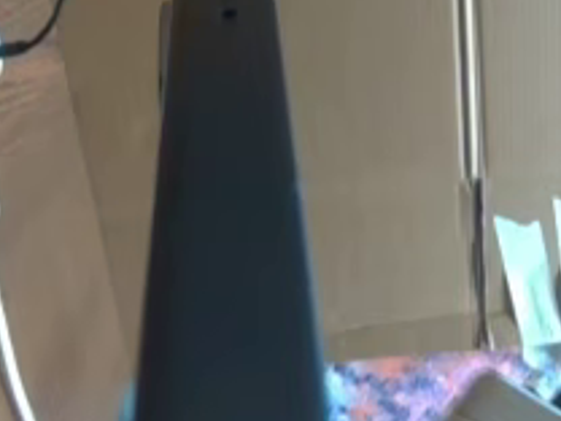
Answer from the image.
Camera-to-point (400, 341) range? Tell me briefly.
Roughly 42.5 inches from the viewpoint.
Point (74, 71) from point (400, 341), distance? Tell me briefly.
~19.8 inches
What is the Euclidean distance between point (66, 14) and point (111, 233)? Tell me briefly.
Around 10.0 inches, point to point.
